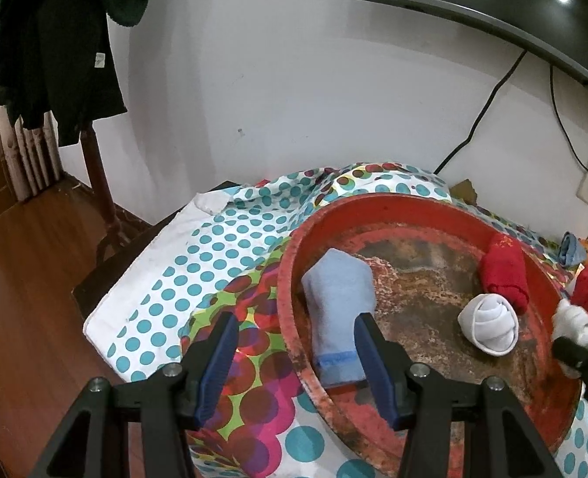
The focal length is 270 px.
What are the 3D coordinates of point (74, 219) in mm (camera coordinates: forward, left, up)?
(1260, 1365, 132)

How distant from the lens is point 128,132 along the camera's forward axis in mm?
849

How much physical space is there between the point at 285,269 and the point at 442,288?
17.1cm

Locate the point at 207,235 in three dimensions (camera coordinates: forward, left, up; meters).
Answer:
(0.513, 0.171, 0.007)

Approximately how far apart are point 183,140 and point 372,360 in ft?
2.65

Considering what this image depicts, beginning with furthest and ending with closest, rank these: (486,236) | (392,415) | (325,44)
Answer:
(325,44) → (486,236) → (392,415)

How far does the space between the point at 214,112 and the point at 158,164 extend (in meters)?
0.36

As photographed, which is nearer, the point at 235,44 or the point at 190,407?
the point at 190,407

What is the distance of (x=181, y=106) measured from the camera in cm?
65.6

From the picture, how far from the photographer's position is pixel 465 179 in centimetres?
41.0

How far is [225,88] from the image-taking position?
0.56 m

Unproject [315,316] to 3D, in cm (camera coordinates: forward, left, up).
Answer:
(18.4, -1.5, -5.4)

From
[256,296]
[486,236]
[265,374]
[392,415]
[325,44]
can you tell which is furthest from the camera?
[325,44]

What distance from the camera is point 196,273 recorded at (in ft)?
1.43

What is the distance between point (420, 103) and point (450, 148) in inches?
3.80

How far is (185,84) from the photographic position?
1.995ft

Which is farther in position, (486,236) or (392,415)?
(486,236)

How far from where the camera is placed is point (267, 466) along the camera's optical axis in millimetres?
118

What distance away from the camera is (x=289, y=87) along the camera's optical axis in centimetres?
49.4

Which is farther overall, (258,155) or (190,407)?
(258,155)

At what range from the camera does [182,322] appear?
0.36 m

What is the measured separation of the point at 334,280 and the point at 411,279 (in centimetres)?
11.3

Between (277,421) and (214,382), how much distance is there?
0.09 meters
